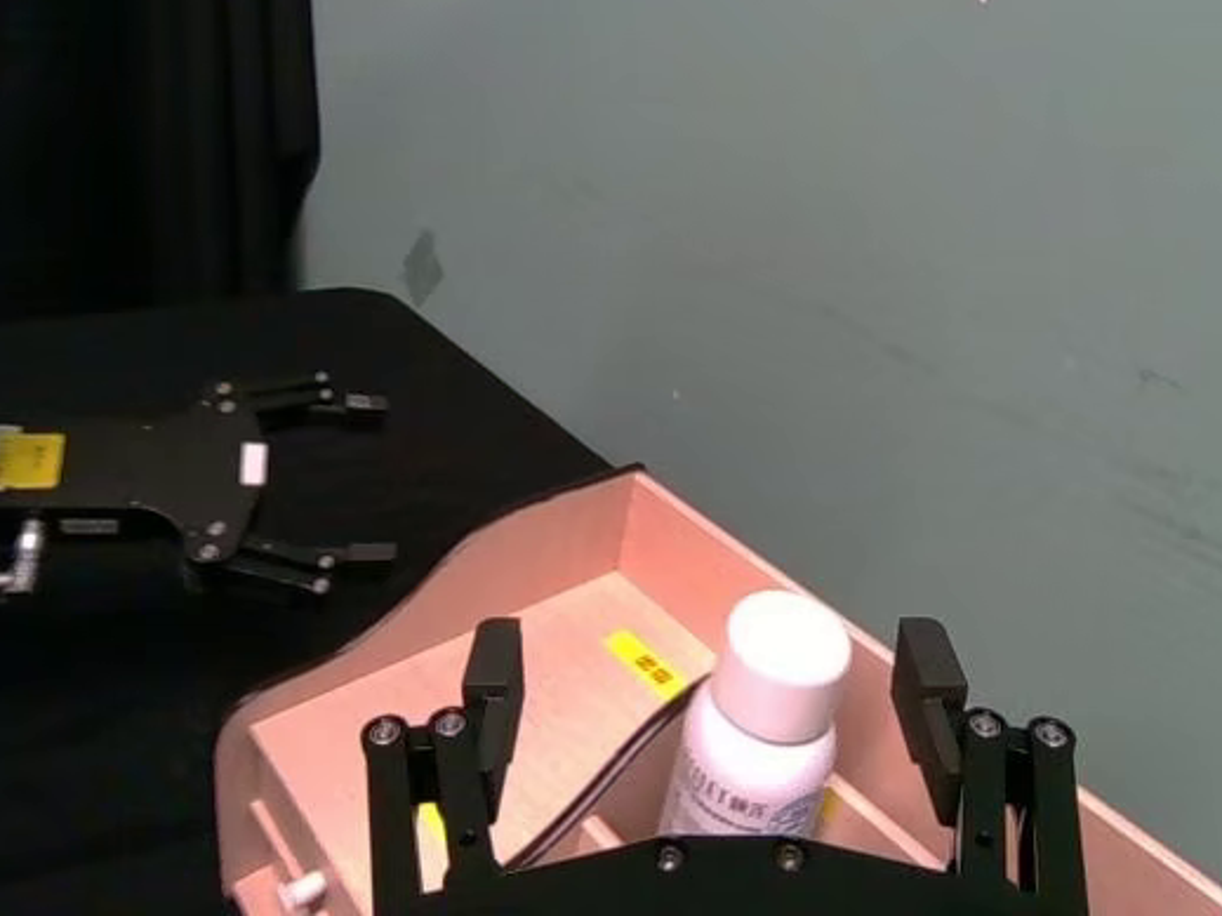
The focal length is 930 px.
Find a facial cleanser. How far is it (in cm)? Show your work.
Pixel: (754, 740)
Edges: (691, 702), (837, 741)
Size in the image = √((837 - 691)² + (741 - 702)²) = 151 px
Real size ≈ 4.2 cm
Depth = focal length × real size / size in the image = 930 × 4.2 / 151 = 25.9 cm
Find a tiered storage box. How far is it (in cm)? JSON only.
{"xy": [429, 611], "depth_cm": 36.8}
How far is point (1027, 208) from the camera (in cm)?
43.5
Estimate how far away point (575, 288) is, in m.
0.72
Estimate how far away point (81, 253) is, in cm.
102.4
